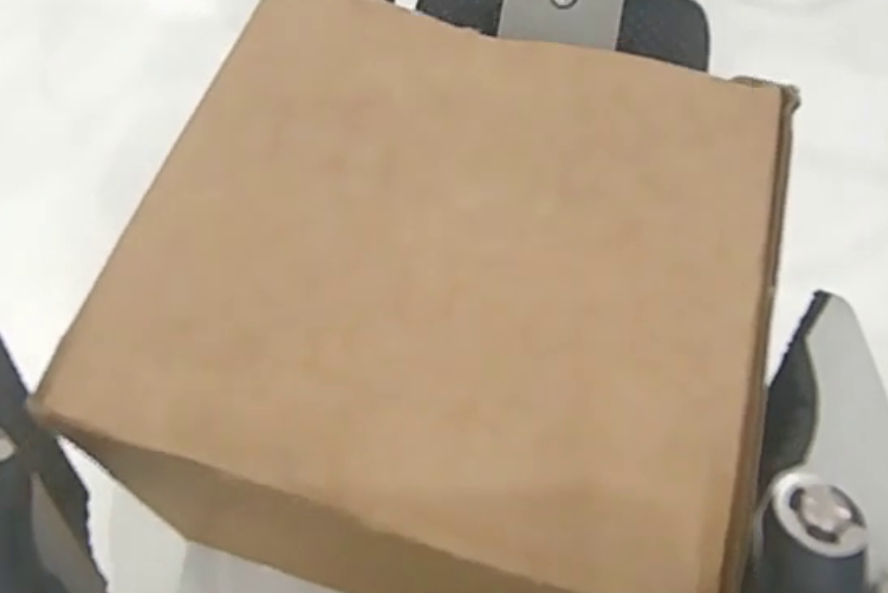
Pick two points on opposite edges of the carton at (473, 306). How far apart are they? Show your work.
Real span ≈ 8.5 cm
Edge pixels: (162, 168), (761, 434)
Span in pixels = √((761 − 162)² + (434 − 168)²) = 655 px
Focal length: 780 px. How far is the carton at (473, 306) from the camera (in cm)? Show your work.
Distance = focal length × real span ÷ span in pixels = 780 × 8.5 ÷ 655 = 10.1 cm
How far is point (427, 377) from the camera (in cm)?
9.1
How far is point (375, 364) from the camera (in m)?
0.09
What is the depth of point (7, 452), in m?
0.08
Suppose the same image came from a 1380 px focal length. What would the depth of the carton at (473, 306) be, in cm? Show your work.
Distance = focal length × real span ÷ span in pixels = 1380 × 8.5 ÷ 655 = 17.9 cm
